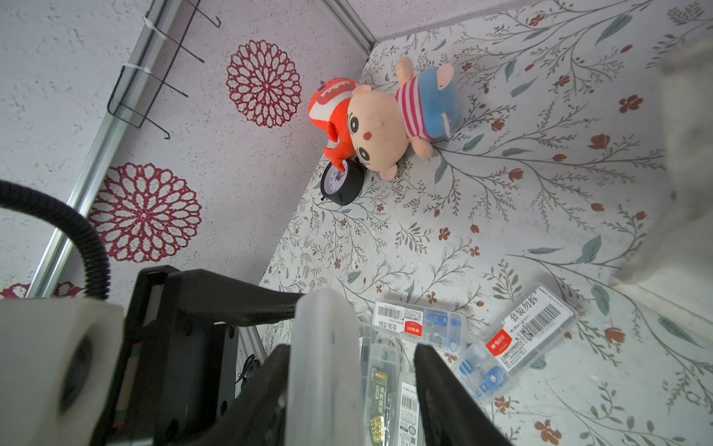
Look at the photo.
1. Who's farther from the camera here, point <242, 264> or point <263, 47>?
point <242, 264>
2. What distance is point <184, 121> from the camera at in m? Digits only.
0.520
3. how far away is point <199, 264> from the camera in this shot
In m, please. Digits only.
0.631
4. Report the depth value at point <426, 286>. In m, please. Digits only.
0.333
